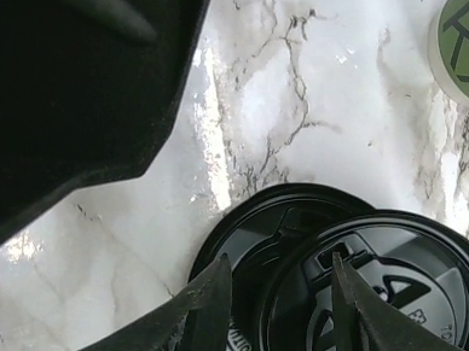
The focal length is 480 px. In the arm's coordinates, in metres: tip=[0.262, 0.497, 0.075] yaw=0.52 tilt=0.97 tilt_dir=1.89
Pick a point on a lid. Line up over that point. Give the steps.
Lid: pixel (422, 267)
Spot straight below the gripper: (254, 259)
Gap right in the image ~ 0.057 m
Gap up in the image ~ -0.003 m
Image right, in the arm's axes = (cos(yaw), sin(yaw)) = (cos(0.52), sin(0.52)) = (0.868, 0.497)
Image up, in the arm's axes = (-sin(yaw), cos(yaw)) = (-0.497, 0.868)
Move = gap right * image right + gap up * image up = 0.057 * (0.868, 0.497) + (-0.003) * (-0.497, 0.868) = (0.051, 0.026) m
New position = tip + move = (0.262, 0.497) + (0.051, 0.026) = (0.313, 0.523) m
Distance to move = sqrt(0.051**2 + 0.026**2) = 0.057 m
Lined up to begin with (within 0.02 m)? 0.057 >= 0.02, so no
